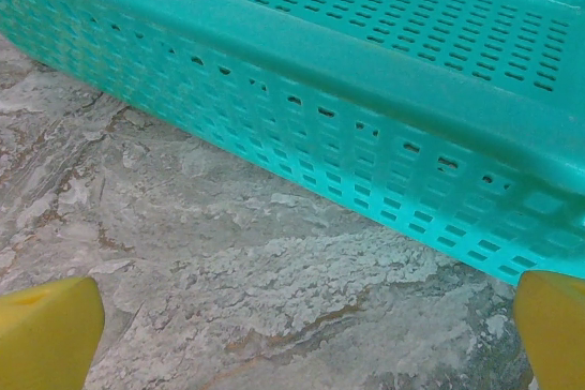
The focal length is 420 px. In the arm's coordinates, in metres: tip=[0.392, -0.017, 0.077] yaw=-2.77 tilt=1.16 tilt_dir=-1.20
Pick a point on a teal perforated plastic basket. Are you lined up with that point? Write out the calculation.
Teal perforated plastic basket: at (335, 61)
Spot straight below the gripper: (307, 361)
Error right in the image ~ 0.004 m
Error up in the image ~ 0.025 m
Image right, in the arm's axes = (cos(yaw), sin(yaw)) = (cos(-2.77), sin(-2.77)) = (-0.932, -0.363)
Image up, in the arm's axes = (-sin(yaw), cos(yaw)) = (0.363, -0.932)
Move = error right * image right + error up * image up = 0.004 * (-0.932, -0.363) + 0.025 * (0.363, -0.932) = (0.005, -0.025) m
New position = tip + move = (0.392, -0.017) + (0.005, -0.025) = (0.397, -0.042) m
Length of the move = sqrt(0.005**2 + (-0.025)**2) = 0.025 m
Lined up (within 0.02 m)? 0.025 >= 0.02, so no
